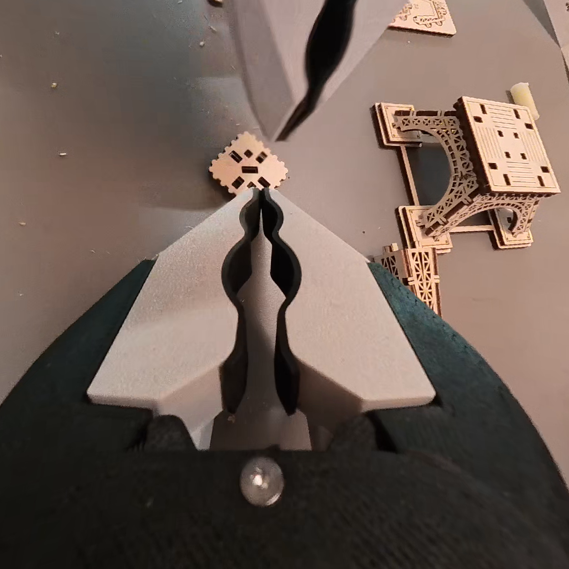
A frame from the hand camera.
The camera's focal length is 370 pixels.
Which is nearest the camera out of the small square wooden plate at [246, 170] and point [171, 274]?
=> point [171, 274]
please estimate depth for point [490, 66]
(Unit: millimeters) Just the number.
=> 235
What distance separates the small square wooden plate at [246, 170] from point [88, 70] in millimeters? Just the number.
=> 78
Tell me how far into the scene point [532, 324] sits, measured from the camera. (Unit: millimeters) Just the number.
=> 206
What's the z-distance of point [149, 238] from the camera in millimeters? Just the number.
=> 138
What's the range from the camera to point [88, 362] in millimeters? Just the number.
=> 70
Range to point [319, 464] in millimeters? Just the number.
=> 57
What's the distance from my viewpoint to point [88, 70] in millimeters? Just the number.
=> 136
